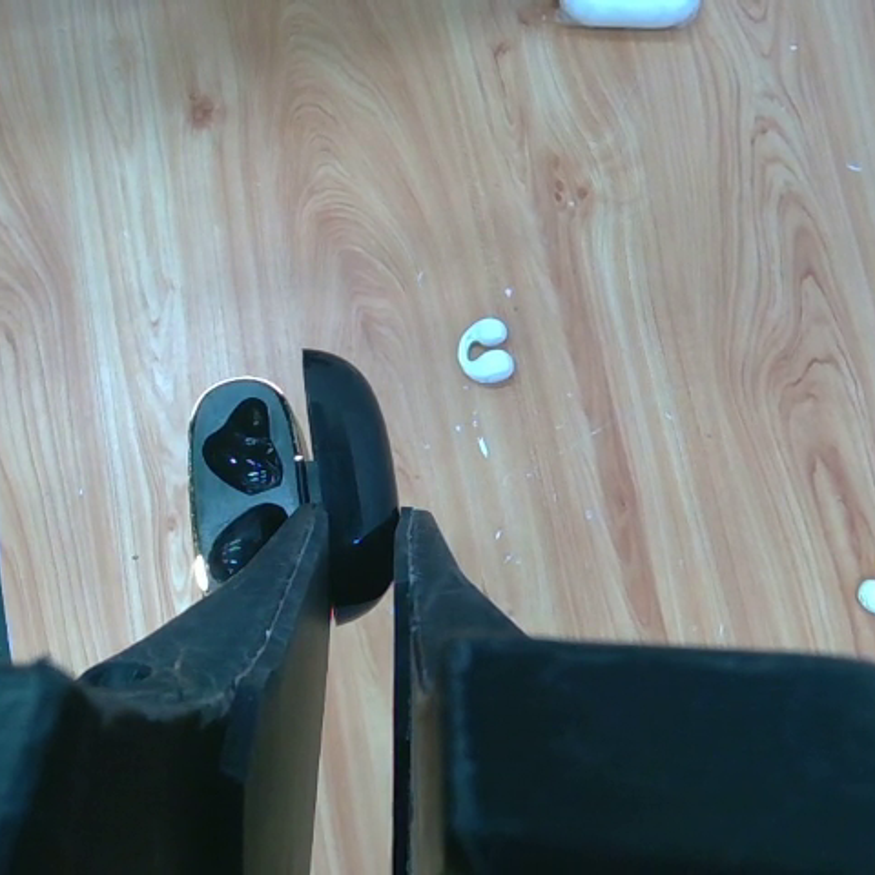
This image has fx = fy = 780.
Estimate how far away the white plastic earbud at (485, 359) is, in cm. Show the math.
True size ~ 2.8 cm
Opposite edges: (477, 321), (491, 383)
Size in the image = sqrt((491 - 477)**2 + (383 - 321)**2) = 64 px
Distance = focal length * true size / size in the image = 780 * 2.8 / 64 = 34.1 cm
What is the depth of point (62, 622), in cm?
32.6
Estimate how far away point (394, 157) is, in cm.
35.6
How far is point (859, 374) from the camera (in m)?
0.350
